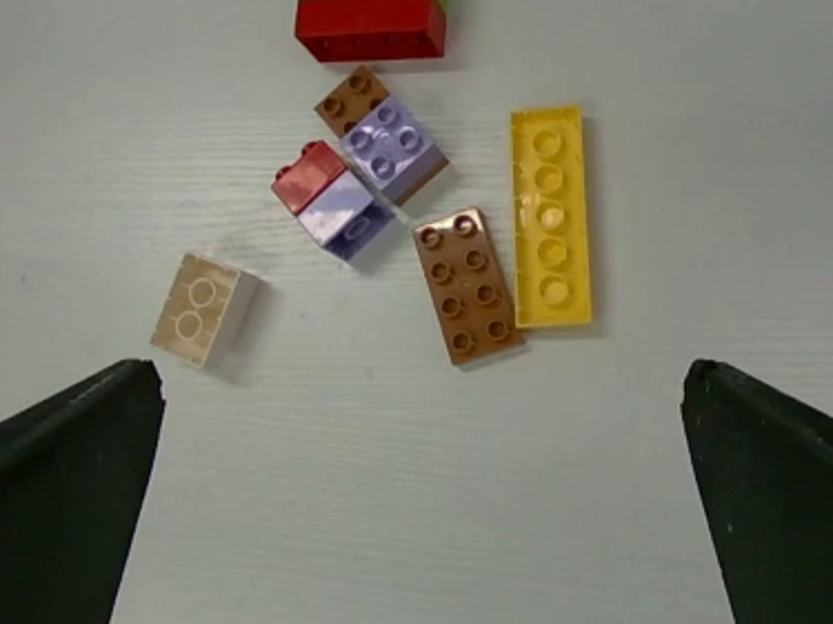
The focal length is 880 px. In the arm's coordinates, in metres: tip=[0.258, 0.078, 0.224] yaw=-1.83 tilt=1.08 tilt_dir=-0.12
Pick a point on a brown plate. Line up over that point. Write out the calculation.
Brown plate: pixel (467, 287)
Where the gripper would land: (563, 415)
Gap right in the image: about -0.038 m
Gap up in the image: about 0.054 m
Image right, in the arm's axes = (cos(yaw), sin(yaw)) = (cos(-1.83), sin(-1.83)) = (-0.256, -0.967)
Image up, in the arm's axes = (-sin(yaw), cos(yaw)) = (0.967, -0.256)
Move = gap right * image right + gap up * image up = -0.038 * (-0.256, -0.967) + 0.054 * (0.967, -0.256) = (0.062, 0.023) m
New position = tip + move = (0.258, 0.078) + (0.062, 0.023) = (0.320, 0.101) m
Distance to move = sqrt(0.062^2 + 0.023^2) = 0.066 m
Lined up before the move (within 0.02 m)? 0.066 >= 0.02, so no
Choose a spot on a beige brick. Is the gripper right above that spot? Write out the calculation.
Beige brick: pixel (205, 309)
Where the gripper would land: (563, 415)
Gap right in the image: about -0.155 m
Gap up in the image: about 0.048 m
Image right, in the arm's axes = (cos(yaw), sin(yaw)) = (cos(-1.83), sin(-1.83)) = (-0.256, -0.967)
Image up, in the arm's axes = (-sin(yaw), cos(yaw)) = (0.967, -0.256)
Move = gap right * image right + gap up * image up = -0.155 * (-0.256, -0.967) + 0.048 * (0.967, -0.256) = (0.086, 0.138) m
New position = tip + move = (0.258, 0.078) + (0.086, 0.138) = (0.344, 0.216) m
Distance to move = sqrt(0.086^2 + 0.138^2) = 0.163 m
Lined up (within 0.02 m)? 0.163 >= 0.02, so no
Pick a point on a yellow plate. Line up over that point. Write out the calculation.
Yellow plate: pixel (552, 216)
Where the gripper would land: (563, 415)
Gap right in the image: about -0.001 m
Gap up in the image: about 0.083 m
Image right, in the arm's axes = (cos(yaw), sin(yaw)) = (cos(-1.83), sin(-1.83)) = (-0.256, -0.967)
Image up, in the arm's axes = (-sin(yaw), cos(yaw)) = (0.967, -0.256)
Move = gap right * image right + gap up * image up = -0.001 * (-0.256, -0.967) + 0.083 * (0.967, -0.256) = (0.081, -0.020) m
New position = tip + move = (0.258, 0.078) + (0.081, -0.020) = (0.339, 0.058) m
Distance to move = sqrt(0.081^2 + (-0.020)^2) = 0.083 m
Lined up before the move (within 0.02 m)? 0.083 >= 0.02, so no
